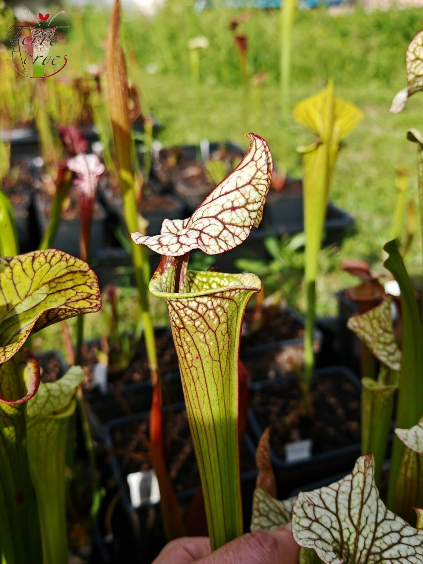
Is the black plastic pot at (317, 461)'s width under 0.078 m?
no

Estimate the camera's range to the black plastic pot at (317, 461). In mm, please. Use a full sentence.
In this image, the depth of the black plastic pot at (317, 461) is roughly 788 mm.

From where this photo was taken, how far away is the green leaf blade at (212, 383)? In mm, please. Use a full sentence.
The camera is separated from the green leaf blade at (212, 383) by 448 mm.

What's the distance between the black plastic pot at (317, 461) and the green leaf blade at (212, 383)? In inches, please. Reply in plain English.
Straight-line distance, the black plastic pot at (317, 461) to the green leaf blade at (212, 383): 14.9 in.

